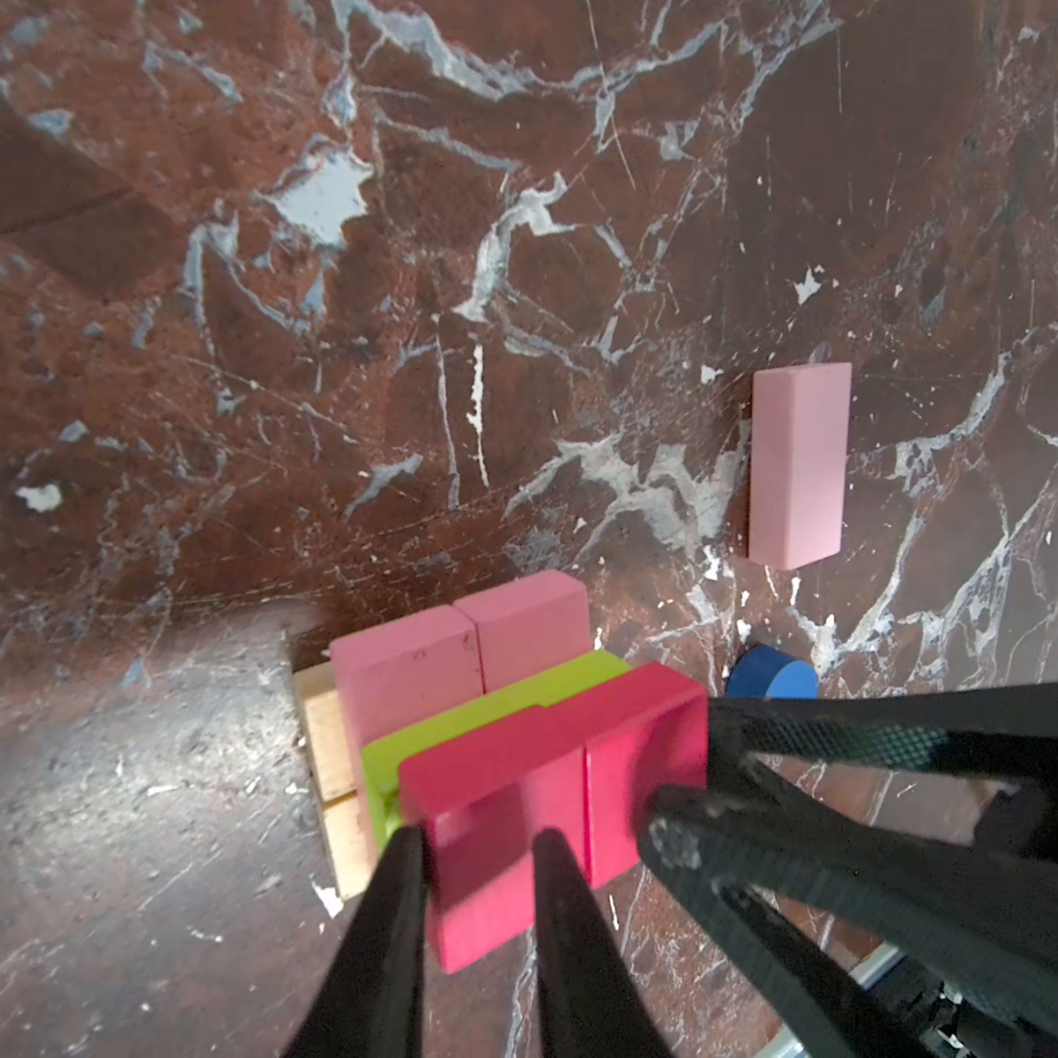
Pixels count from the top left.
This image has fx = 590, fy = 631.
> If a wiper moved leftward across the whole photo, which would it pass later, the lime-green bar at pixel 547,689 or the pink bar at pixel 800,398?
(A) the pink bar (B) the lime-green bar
B
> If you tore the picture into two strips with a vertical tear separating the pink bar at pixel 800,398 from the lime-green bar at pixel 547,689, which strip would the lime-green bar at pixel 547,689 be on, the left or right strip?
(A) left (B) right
A
